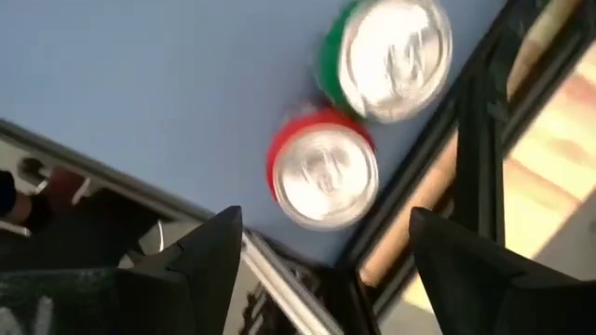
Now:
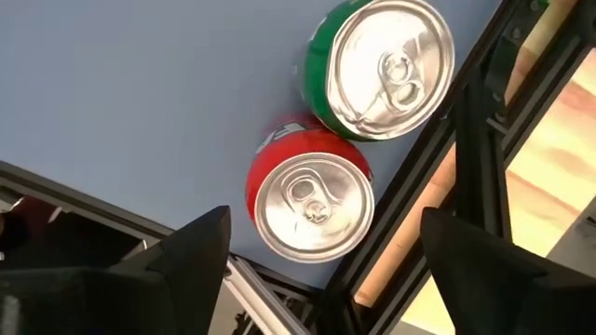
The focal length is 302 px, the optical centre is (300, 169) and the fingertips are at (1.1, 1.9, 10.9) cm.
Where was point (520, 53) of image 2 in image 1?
[523, 44]
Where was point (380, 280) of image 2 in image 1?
[384, 258]
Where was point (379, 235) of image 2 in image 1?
[385, 215]
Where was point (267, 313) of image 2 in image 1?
[284, 289]
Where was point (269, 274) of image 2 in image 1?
[283, 250]
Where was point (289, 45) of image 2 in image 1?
[303, 38]
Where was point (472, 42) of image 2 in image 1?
[479, 34]
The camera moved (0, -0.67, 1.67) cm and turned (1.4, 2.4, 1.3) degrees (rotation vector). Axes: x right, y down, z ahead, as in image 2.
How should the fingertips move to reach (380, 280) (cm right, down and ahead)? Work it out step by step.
Match in image 1: (384, 258)
Lens distortion: small
With the camera's turn undone = (384, 258) rotated by (-1.4, -2.4, -1.3) degrees = (373, 263)
Parallax in y = 263 - 280 = -17 px
Pixels from centre = 263 - 169 = 94 px
Depth = (focal length * move down - pixels from centre * move ahead) / parallax = (302 * (-0.67) - 94 * 1.67) / (-17) = (-202.34 - 156.98) / (-17) = -359.32 / (-17) = 21.1 cm
Right of the camera = (x - centre x) * depth / focal length = (380 - 300) * 21.1 / 302 = 5.6 cm
Down from the camera = (y - centre y) * depth / focal length = (280 - 169) * 21.1 / 302 = 7.8 cm
From the fingertips = (right, down, depth) - fingertips = (5.6, 7.8, 21.1) - (1.1, 1.9, 10.9) = (4.5, 5.9, 10.2) cm
Between the fingers? no
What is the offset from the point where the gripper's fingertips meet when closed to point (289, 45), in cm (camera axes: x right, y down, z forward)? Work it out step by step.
Match in image 1: (303, 38)
Lens distortion: small
With the camera's turn undone = (303, 38) rotated by (-1.4, -2.4, -1.3) degrees = (288, 47)
Parallax in y = 47 - 45 = 2 px, too small to triangulate
Depth by eye ~ 18.9 cm
Right of the camera = (x - centre x) * depth / focal length = (289 - 300) * 18.9 / 302 = -0.7 cm
Down from the camera = (y - centre y) * depth / focal length = (45 - 169) * 18.9 / 302 = -7.8 cm
From the fingertips = (right, down, depth) - fingertips = (-0.7, -7.8, 18.9) - (1.1, 1.9, 10.9) = (-1.8, -9.7, 8.0) cm
Between the fingers? no
